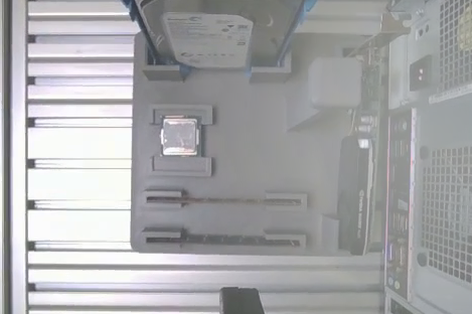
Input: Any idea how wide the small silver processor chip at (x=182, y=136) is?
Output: 3.5 cm
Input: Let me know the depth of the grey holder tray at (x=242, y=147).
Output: 36.6 cm
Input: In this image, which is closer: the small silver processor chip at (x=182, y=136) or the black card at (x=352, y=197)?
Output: The black card
